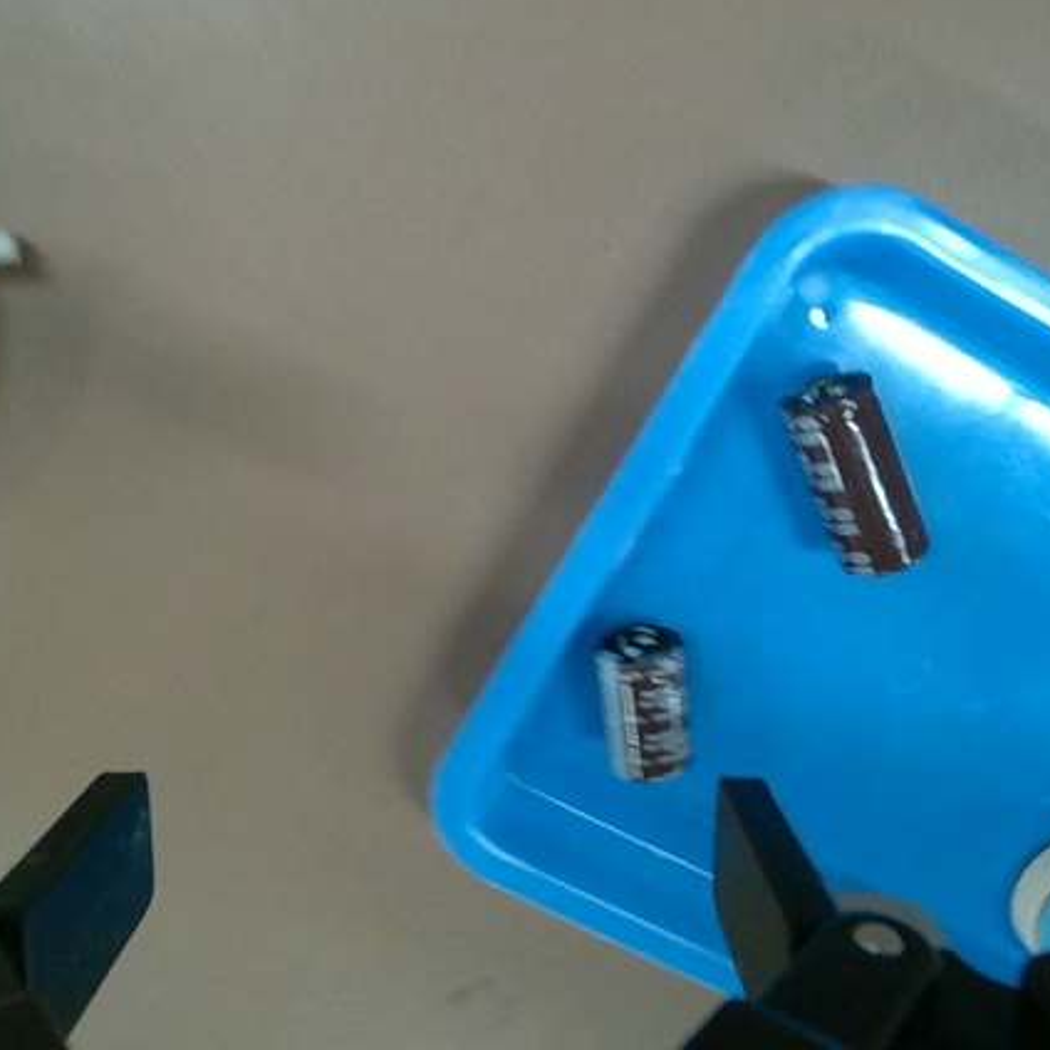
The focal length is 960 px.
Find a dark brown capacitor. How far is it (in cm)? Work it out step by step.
Pixel: (835, 417)
Opposite edges: (821, 381), (893, 573)
Size in pixels = √((893 − 821)² + (573 − 381)²) = 205 px
True size ≈ 6.5 cm
Distance from the camera = focal length × true size ÷ size in pixels = 960 × 6.5 ÷ 205 = 30.4 cm
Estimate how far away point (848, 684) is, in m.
0.346
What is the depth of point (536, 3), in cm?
29.0
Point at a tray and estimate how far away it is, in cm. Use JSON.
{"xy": [967, 709], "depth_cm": 34.8}
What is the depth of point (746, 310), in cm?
28.0
